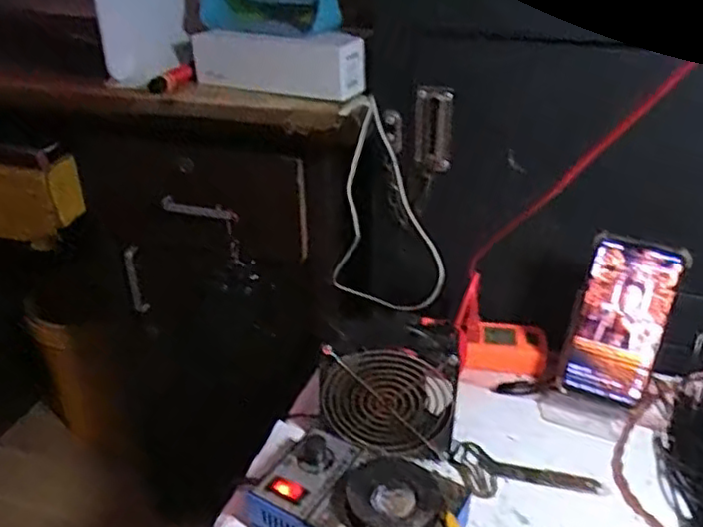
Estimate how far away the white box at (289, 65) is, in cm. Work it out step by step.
Edges: (194, 63), (366, 66)
Real size parallel to the image plane ≈ 18.2 cm
Size in the image = √((366 − 194)² + (66 − 63)²) = 172 px
Focal length ≈ 670 px
Distance = focal length × real size ÷ size in the image = 670 × 18.2 ÷ 172 = 70.9 cm
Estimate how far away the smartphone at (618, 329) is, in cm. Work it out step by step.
Edges: (644, 240), (602, 397)
Real size parallel to the image plane ≈ 15.1 cm
Size in the image = √((644 − 602)² + (397 − 240)²) = 163 px
Distance = focal length × real size ÷ size in the image = 670 × 15.1 ÷ 163 = 62.1 cm
